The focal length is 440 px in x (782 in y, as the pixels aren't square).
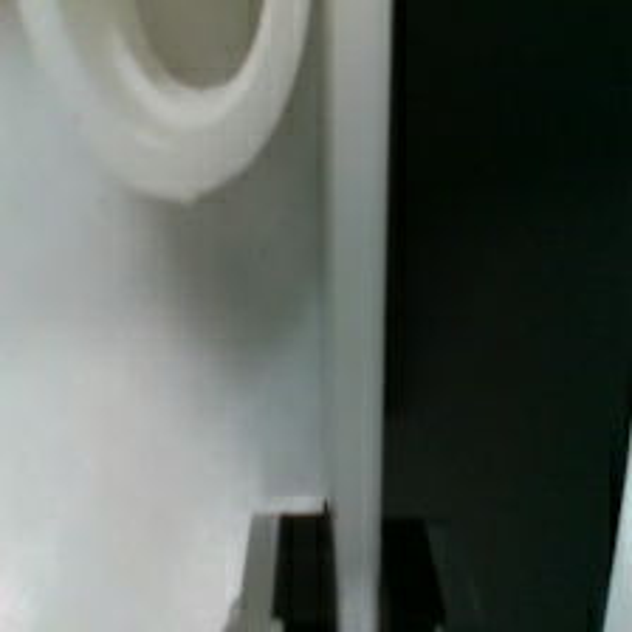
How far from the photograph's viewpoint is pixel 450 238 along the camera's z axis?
0.399ft

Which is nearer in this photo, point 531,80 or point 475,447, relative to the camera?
point 531,80

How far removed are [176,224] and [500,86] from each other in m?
0.09

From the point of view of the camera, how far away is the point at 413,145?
11.6 cm

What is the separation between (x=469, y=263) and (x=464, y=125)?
2.2 cm

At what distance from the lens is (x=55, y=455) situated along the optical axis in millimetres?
120

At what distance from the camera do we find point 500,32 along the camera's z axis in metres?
0.11

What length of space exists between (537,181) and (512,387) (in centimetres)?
3.5

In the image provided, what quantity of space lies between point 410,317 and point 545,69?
0.05 meters

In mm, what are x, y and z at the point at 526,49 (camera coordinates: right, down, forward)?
(52, -37, 113)

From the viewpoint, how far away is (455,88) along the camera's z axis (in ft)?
0.37

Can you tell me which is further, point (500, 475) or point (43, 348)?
point (500, 475)

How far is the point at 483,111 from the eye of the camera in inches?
4.55

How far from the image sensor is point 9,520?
12.2cm

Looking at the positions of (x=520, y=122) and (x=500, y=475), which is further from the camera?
(x=500, y=475)

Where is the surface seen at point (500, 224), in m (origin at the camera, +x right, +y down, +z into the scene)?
(0.049, -0.013, 0.122)

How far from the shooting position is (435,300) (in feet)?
0.41

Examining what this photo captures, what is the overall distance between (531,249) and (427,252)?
30 mm

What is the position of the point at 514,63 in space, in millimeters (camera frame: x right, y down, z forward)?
(49, -35, 114)

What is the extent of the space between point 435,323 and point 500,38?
45 millimetres

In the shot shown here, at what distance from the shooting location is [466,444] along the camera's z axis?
0.14m
